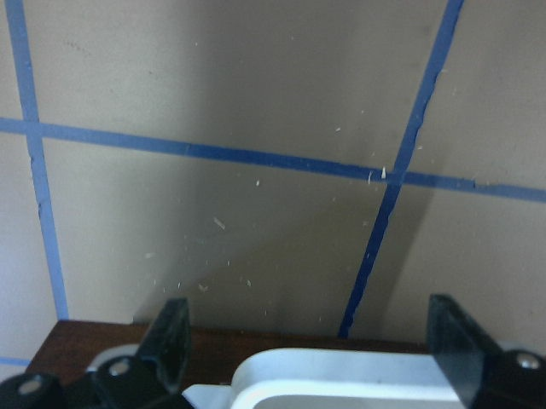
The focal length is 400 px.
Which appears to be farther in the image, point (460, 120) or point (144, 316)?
point (144, 316)

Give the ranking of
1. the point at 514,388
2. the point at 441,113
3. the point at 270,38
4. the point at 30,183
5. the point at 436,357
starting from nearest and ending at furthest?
the point at 514,388 < the point at 436,357 < the point at 270,38 < the point at 441,113 < the point at 30,183

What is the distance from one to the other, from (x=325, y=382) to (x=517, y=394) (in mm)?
115

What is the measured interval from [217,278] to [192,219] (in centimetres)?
5.7

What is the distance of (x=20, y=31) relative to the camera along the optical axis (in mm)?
224

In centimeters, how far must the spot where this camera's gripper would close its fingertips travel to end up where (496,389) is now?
8.3

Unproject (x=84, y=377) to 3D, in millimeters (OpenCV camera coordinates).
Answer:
(-49, 44, 100)

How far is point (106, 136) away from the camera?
25.6cm

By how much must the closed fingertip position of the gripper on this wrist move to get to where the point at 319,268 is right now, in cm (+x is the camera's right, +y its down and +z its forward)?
(1.9, 1.2, 15.1)

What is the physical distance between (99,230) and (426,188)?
23.6 centimetres

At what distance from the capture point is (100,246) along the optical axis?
0.300 meters

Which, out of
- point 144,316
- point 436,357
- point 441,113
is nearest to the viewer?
point 436,357

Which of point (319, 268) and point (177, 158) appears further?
point (319, 268)

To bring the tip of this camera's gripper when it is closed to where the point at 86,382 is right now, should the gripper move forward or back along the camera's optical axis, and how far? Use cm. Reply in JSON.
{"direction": "back", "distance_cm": 6.2}

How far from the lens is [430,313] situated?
14.1 cm

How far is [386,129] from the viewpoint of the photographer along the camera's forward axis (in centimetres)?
25.4

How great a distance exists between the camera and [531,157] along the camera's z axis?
26.3cm

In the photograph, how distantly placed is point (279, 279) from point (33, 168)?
0.191 meters

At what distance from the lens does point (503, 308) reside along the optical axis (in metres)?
0.332

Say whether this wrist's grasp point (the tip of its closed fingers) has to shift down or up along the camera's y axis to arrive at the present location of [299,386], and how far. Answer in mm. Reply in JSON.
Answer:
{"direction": "down", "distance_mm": 47}

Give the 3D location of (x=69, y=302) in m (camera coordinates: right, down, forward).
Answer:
(-0.174, 0.082, 0.328)

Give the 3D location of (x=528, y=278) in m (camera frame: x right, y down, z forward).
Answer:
(0.197, 0.059, 0.316)

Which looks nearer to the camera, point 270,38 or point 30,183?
point 270,38

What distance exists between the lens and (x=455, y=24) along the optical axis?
22.3 centimetres

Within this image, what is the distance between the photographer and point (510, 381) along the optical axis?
0.090 meters

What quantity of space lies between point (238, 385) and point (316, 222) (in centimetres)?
13.0

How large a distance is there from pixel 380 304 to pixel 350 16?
22.1 centimetres
